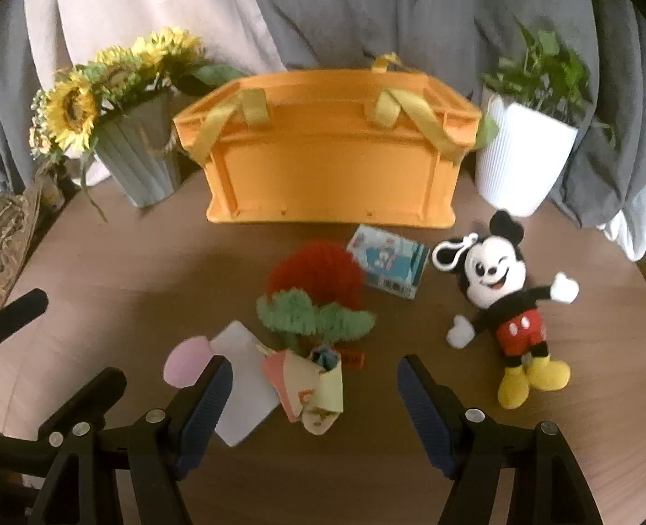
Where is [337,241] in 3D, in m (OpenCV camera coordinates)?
(0.015, -0.021, 0.293)

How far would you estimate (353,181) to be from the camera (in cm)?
27.5

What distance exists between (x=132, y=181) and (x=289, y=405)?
379 millimetres

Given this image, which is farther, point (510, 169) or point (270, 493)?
point (510, 169)

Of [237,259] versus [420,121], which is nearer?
[420,121]

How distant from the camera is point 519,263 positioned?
0.642 ft

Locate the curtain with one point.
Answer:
(309,8)

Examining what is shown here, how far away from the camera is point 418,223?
11.40 inches

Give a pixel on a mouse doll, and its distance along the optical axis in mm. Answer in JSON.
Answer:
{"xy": [506, 306], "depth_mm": 191}

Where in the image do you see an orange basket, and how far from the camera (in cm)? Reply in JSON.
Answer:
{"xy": [333, 160], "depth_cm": 25.8}

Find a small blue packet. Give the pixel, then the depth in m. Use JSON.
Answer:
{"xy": [390, 260], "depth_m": 0.239}

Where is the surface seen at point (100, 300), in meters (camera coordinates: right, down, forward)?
(-0.267, 0.041, 0.260)

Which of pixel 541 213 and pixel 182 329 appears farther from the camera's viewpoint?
pixel 541 213

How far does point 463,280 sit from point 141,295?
32.7cm

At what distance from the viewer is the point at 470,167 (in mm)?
406

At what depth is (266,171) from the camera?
27.5cm

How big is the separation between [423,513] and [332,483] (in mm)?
69

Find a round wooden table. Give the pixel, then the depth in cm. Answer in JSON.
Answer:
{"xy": [126, 260], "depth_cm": 30.2}

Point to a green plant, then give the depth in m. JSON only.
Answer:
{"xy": [525, 141], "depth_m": 0.240}

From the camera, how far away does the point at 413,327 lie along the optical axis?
0.733ft

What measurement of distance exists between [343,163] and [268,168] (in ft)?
0.25

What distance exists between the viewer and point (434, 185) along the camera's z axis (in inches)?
10.29

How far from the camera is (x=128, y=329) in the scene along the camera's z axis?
23.3 cm
